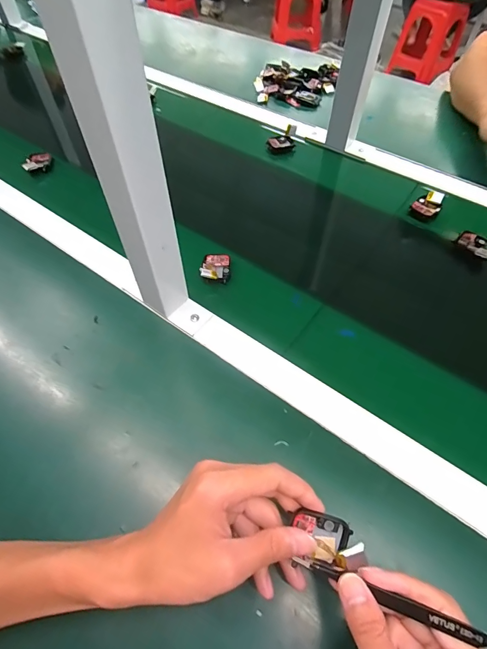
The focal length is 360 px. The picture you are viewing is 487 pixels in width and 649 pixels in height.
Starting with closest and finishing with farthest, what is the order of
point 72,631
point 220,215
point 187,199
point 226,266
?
point 72,631
point 226,266
point 187,199
point 220,215

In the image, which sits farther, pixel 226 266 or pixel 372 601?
pixel 226 266

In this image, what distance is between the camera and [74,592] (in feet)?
0.764

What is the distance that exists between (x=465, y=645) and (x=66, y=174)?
28.90 inches

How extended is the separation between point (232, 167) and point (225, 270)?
0.714ft

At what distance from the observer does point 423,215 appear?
527mm

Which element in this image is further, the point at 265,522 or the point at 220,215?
the point at 220,215

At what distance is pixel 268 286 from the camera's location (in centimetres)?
48.9

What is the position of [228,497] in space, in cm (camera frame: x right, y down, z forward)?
(-1.0, 11.5, 23.6)

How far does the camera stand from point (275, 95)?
0.715 metres

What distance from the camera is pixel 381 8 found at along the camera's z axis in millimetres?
472

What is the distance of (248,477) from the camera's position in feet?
0.794

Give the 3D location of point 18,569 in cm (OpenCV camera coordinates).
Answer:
(-15.2, 16.5, 23.8)

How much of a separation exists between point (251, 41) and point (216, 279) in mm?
768

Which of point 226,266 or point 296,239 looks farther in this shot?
point 296,239

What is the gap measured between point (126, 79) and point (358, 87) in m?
0.438

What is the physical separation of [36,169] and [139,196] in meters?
0.405

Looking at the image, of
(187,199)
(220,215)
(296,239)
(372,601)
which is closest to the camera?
(372,601)

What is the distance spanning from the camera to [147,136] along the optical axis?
270 mm

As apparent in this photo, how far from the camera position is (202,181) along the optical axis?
56.2 centimetres

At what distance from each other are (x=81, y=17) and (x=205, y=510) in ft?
0.968

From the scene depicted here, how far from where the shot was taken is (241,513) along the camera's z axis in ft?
0.894

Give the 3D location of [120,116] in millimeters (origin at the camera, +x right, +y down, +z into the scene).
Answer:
(-83, -140, 243)
